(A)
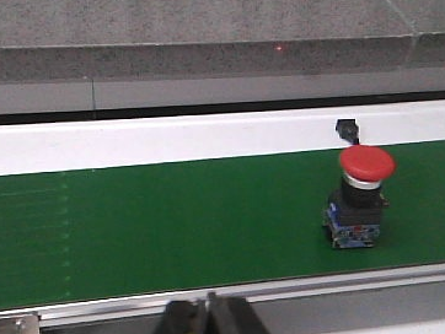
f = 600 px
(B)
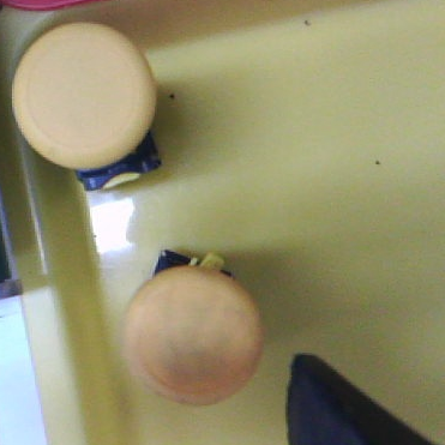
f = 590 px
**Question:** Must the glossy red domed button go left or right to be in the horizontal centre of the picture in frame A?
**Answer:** Left

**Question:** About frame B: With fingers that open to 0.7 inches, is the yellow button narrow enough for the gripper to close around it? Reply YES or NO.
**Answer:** NO

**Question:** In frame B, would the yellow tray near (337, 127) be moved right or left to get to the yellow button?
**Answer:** Left

